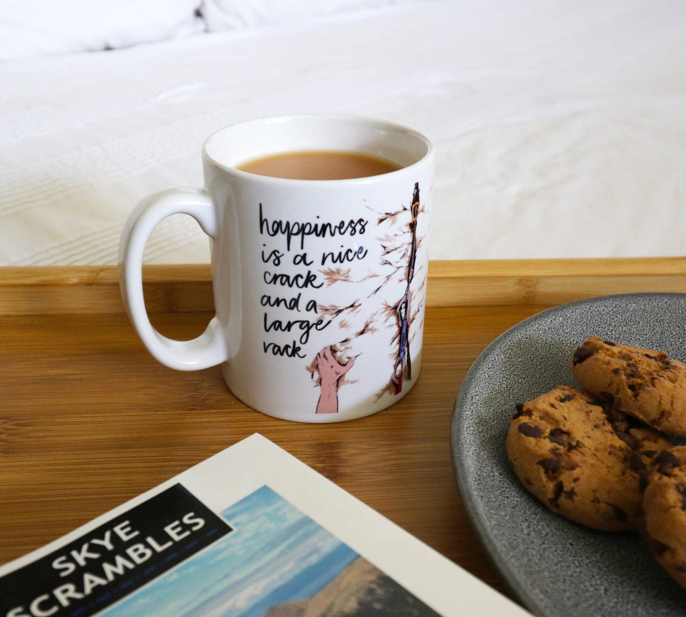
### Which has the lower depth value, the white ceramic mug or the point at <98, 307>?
Closer: the white ceramic mug

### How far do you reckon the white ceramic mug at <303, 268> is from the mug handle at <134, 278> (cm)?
approx 6.0 centimeters

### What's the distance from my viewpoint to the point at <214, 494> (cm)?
Depth: 30.6 centimeters.

